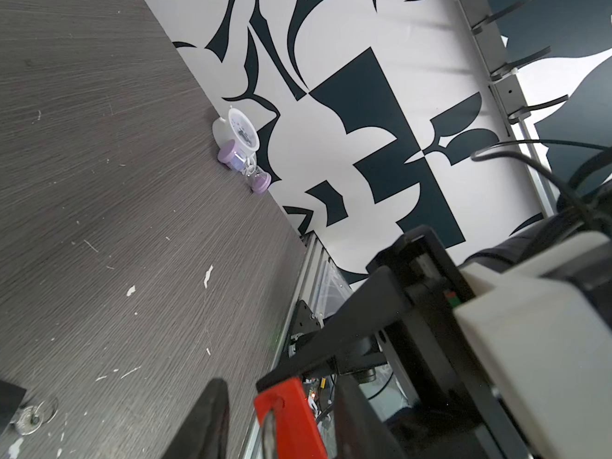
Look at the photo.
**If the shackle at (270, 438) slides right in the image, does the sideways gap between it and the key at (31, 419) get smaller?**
no

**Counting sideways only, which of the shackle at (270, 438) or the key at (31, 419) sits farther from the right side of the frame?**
the key

